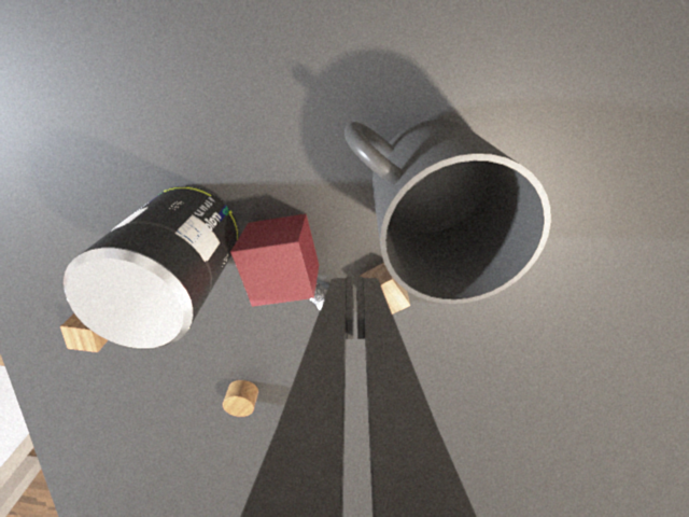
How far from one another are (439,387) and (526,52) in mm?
325

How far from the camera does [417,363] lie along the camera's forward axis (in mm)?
381

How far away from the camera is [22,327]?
1.205 ft

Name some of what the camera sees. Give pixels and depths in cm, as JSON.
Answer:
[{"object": "cube", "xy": [81, 335], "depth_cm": 33.2}, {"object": "cylinder", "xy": [240, 397], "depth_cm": 38.2}, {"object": "block", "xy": [277, 260], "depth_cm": 26.0}, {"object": "can", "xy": [153, 268], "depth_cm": 19.6}, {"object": "mug", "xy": [451, 210], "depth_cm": 28.7}]

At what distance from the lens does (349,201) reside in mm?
289

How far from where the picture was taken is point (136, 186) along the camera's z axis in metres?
0.287

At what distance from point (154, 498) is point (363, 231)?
0.544 meters

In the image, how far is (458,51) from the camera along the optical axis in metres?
0.234

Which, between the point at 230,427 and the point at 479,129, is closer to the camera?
the point at 479,129

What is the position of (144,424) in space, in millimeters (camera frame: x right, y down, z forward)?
(-250, 209, 446)

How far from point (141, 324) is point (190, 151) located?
134 millimetres

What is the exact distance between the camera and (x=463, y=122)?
0.256 meters

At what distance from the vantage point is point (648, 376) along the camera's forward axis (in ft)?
1.259

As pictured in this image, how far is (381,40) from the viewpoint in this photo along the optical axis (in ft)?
0.761

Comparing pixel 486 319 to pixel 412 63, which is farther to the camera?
pixel 486 319

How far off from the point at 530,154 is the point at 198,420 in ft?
1.500

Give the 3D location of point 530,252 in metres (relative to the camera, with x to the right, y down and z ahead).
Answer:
(0.107, -0.003, 0.205)

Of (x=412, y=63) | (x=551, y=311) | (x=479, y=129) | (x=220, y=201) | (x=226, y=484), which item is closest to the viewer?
(x=412, y=63)
